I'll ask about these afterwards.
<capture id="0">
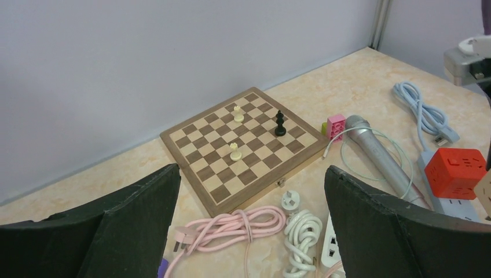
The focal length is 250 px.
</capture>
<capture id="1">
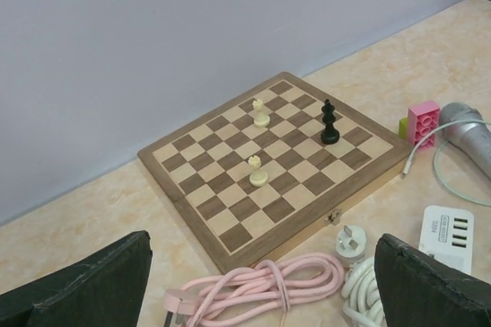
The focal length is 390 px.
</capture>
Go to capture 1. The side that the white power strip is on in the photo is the right.
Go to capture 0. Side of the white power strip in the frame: right.
